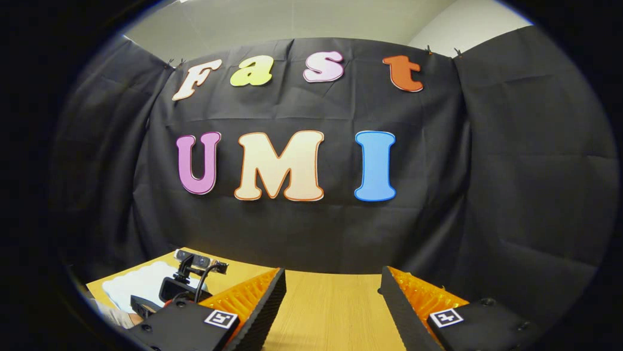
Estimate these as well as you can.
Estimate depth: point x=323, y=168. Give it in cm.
78
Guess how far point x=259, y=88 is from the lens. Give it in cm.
87
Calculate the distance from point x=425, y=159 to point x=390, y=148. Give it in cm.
16
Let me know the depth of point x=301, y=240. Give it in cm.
76
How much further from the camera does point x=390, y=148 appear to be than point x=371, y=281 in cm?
13
